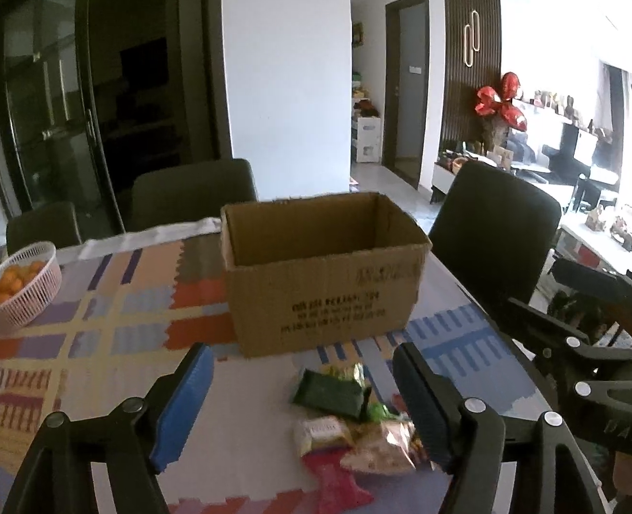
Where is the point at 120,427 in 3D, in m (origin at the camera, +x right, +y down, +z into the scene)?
(-0.054, 0.047, 0.059)

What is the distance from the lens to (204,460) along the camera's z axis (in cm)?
24.4

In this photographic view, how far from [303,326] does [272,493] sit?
19.7cm

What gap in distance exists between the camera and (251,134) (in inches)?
51.65

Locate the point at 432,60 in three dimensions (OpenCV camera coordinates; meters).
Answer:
(1.061, -1.769, 2.084)

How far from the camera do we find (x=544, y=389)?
293 millimetres

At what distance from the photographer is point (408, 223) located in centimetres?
36.8

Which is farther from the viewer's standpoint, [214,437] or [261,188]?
[261,188]

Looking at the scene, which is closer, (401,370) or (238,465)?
(401,370)

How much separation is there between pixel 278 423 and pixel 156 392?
0.256 meters

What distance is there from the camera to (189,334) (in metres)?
0.397

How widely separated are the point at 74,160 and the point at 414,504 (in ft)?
6.371

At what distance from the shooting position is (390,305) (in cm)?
36.0

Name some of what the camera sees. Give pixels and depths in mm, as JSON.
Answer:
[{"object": "dark green packet", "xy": [328, 392], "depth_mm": 307}]

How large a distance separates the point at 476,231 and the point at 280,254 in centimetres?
61.4

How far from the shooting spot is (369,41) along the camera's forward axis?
3072 mm

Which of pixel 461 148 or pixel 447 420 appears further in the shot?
pixel 461 148

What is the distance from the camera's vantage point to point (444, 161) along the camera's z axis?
2.271 meters
